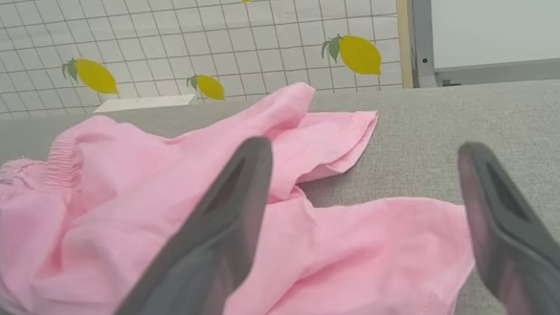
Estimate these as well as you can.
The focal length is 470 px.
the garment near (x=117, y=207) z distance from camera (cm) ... 25.8
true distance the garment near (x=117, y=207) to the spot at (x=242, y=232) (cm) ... 18.3
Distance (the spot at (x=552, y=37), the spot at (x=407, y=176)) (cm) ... 85.3
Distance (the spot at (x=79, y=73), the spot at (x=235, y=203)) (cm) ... 111.0
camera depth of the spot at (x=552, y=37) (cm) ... 94.2
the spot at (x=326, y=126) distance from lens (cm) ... 33.9
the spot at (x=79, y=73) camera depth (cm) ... 110.0
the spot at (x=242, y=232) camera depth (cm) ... 9.1
